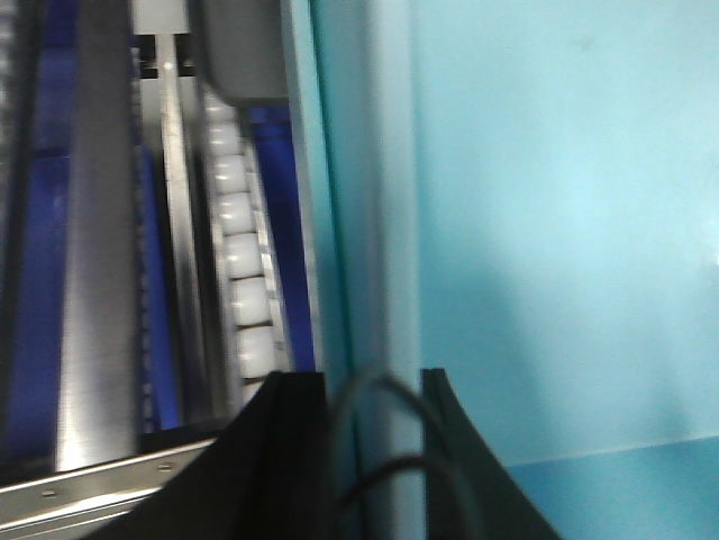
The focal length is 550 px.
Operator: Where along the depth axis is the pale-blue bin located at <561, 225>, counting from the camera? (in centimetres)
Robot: 20.0
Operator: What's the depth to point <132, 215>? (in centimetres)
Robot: 35.3
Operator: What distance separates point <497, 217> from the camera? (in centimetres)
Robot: 19.6
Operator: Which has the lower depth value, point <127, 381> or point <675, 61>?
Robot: point <675, 61>
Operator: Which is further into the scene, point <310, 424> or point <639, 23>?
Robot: point <639, 23>
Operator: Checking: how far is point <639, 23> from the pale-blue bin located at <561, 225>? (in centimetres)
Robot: 8.0
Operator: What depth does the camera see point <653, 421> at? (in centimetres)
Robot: 20.5
